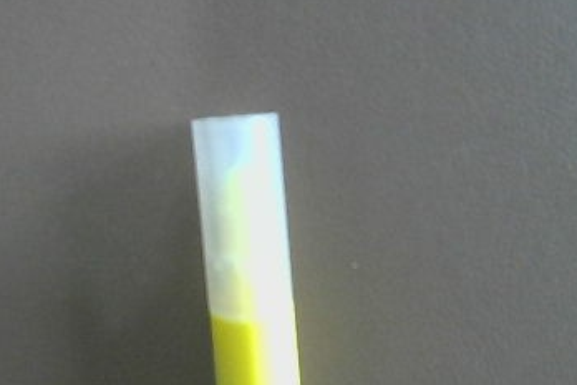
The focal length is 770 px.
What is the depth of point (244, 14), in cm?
14.2
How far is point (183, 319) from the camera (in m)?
0.148
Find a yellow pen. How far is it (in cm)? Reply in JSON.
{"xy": [236, 148], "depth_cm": 13.3}
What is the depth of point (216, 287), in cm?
13.7
